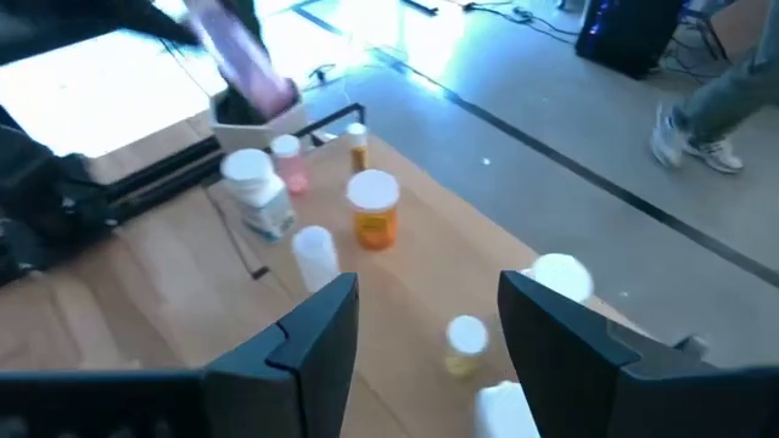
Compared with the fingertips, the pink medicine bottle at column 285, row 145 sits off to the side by 12 centimeters left.
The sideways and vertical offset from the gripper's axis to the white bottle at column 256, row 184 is 13 centimeters left and 3 centimeters down.
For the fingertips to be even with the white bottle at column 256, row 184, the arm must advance 22 centimeters.
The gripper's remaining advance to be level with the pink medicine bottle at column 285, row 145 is 29 centimeters.
